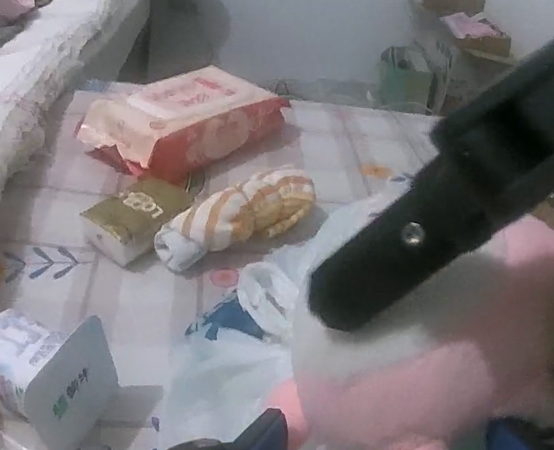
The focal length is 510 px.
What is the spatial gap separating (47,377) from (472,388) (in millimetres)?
190

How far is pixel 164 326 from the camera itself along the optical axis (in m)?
0.316

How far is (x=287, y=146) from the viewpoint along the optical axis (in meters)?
0.527

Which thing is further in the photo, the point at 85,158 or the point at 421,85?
the point at 421,85

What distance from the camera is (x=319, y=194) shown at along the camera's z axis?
46.0 cm

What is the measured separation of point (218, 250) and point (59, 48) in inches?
16.45

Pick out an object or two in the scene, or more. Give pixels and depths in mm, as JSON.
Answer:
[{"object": "rolled orange-striped cloth", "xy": [239, 214], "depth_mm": 358}, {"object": "wipes pack", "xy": [184, 122], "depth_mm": 437}, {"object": "gold packet", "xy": [136, 211], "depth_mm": 363}, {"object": "white tub", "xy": [48, 375], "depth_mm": 216}]

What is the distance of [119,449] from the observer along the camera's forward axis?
243 millimetres

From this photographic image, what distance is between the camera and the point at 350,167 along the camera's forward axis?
509mm

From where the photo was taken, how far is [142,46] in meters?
1.834

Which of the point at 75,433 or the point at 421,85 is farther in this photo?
the point at 421,85

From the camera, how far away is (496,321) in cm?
11.4

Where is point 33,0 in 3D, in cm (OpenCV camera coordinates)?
(-46.3, -41.6, 79.3)

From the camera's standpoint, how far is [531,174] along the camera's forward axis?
0.252 feet

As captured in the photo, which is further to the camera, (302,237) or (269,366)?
(302,237)

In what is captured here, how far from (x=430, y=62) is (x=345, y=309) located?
1.873 metres

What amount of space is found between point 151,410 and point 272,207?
0.172m

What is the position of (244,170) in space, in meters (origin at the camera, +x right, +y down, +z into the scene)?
(-0.032, -0.051, 0.479)
